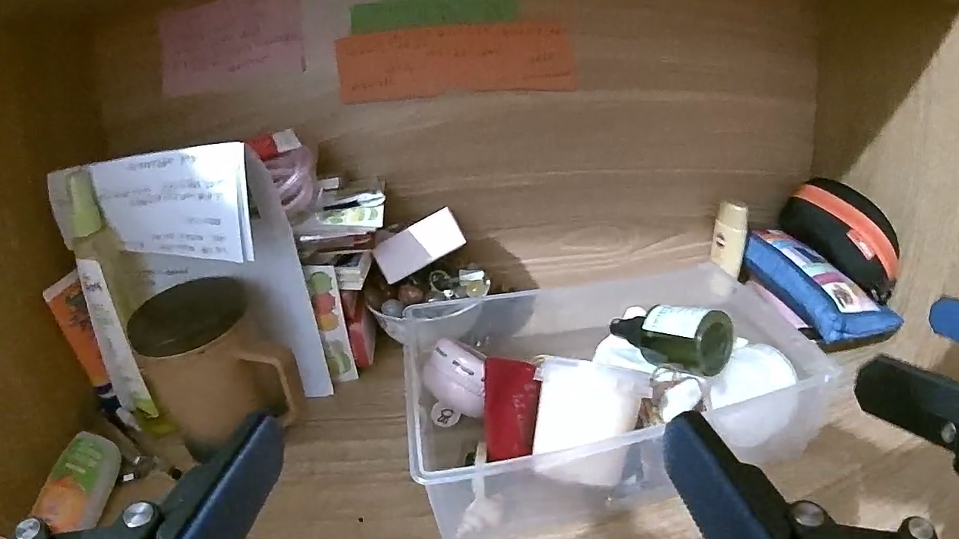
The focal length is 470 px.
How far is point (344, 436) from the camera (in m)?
0.318
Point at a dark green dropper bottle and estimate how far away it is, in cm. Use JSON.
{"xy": [683, 335], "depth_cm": 25.8}
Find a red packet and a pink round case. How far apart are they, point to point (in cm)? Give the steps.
Red packet: pixel (509, 408), depth: about 27.6 cm
Pink round case: pixel (453, 367), depth: about 29.2 cm
Offset in the image plane: about 4.2 cm
Depth offset = 29.2 - 27.6 = 1.6 cm
Straight-line distance = sqrt(offset in the image plane^2 + depth offset^2) = sqrt(4.2^2 + 1.6^2) = 4.5 cm
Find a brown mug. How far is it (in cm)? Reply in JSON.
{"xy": [204, 356], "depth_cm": 24.2}
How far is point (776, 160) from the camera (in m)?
0.438
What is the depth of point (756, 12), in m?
0.361
